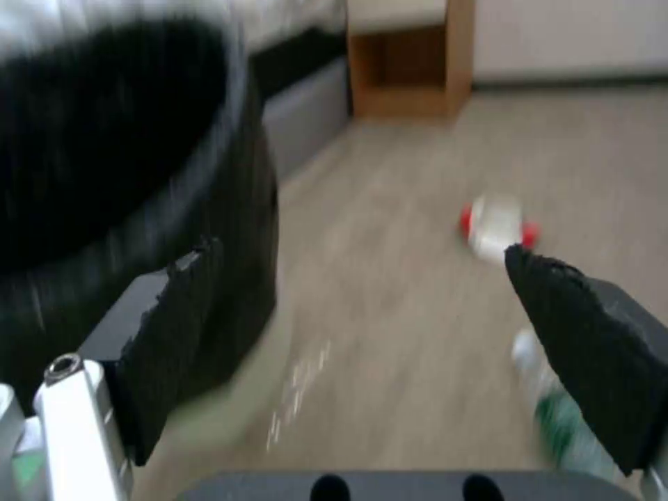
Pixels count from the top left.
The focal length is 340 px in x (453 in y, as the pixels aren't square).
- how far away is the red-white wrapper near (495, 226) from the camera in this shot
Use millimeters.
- 691 mm
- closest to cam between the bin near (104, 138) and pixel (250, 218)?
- pixel (250, 218)
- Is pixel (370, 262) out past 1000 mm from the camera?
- no
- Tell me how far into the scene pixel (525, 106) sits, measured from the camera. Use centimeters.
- 125.3 cm
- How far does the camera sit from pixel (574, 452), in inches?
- 15.1 in
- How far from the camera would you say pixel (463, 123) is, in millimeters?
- 1242 mm
